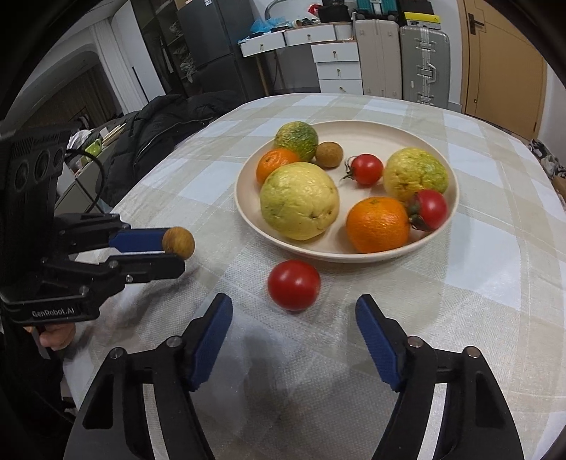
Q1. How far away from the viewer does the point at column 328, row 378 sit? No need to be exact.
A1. around 110 mm

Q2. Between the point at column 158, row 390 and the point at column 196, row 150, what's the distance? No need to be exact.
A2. around 405 mm

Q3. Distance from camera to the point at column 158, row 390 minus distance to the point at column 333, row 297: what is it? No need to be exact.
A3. around -95 mm

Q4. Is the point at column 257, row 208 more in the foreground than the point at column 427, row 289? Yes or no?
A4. no

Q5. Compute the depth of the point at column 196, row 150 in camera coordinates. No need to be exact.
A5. around 354 mm

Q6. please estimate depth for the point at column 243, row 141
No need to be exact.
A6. around 326 mm

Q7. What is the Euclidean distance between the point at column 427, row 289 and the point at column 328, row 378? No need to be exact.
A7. around 89 mm

